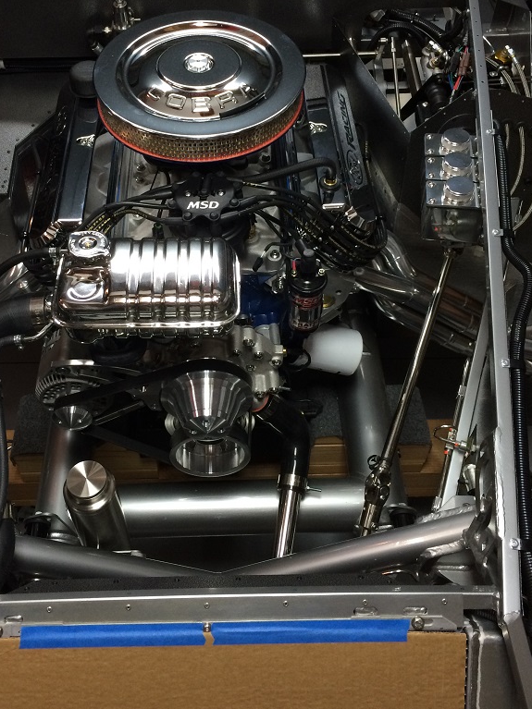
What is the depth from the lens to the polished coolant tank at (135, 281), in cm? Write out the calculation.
Opposite edges: (57, 279), (240, 289)
Real size parallel to the image plane ≈ 28.4 cm
Apparent size = √((240 − 57)² + (289 − 279)²) = 183 px
Focal length ≈ 760 px
Depth = focal length × real size / apparent size = 760 × 28.4 / 183 = 117.9 cm
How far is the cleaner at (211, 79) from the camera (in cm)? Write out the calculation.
Opposite edges: (93, 81), (305, 81)
Real size parallel to the image plane ≈ 36.0 cm
Apparent size = 305 − 93 = 212 px
Depth = focal length × real size / apparent size = 760 × 36.0 / 212 = 129.1 cm
